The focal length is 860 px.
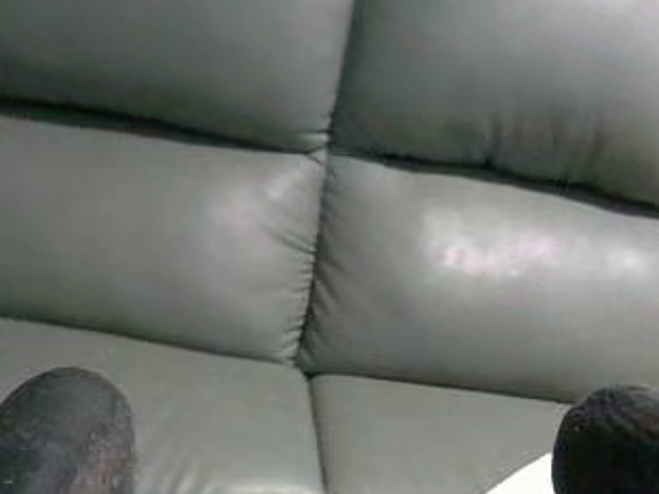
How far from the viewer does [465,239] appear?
3.315ft

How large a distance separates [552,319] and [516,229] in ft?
0.376

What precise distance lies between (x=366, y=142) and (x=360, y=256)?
134 mm

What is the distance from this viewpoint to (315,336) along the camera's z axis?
1.000 metres

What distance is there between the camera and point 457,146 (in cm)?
102.5

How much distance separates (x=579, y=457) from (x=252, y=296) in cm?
88.2

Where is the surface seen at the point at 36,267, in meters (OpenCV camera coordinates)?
(-0.317, 0.022, 0.918)

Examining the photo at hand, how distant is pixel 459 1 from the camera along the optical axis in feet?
3.215

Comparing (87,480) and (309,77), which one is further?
(309,77)

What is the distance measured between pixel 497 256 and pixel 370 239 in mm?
148

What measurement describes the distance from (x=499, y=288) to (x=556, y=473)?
90.9 centimetres

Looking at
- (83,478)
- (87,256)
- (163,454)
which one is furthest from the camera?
(87,256)

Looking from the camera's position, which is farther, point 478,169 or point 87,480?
point 478,169

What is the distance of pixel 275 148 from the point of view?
1.016 metres

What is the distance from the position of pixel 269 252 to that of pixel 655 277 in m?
0.465

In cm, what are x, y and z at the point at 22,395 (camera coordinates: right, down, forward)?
(-3.4, 1.7, 9.3)

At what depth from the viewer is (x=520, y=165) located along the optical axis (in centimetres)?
104.4

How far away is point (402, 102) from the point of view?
1000 millimetres

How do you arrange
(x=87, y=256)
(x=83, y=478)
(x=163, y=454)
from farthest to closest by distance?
(x=87, y=256) > (x=163, y=454) > (x=83, y=478)

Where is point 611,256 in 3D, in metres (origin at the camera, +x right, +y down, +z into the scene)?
(0.335, 0.013, 1.039)

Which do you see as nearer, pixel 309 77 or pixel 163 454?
pixel 163 454

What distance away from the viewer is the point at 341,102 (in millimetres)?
1015

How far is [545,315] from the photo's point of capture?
1005mm
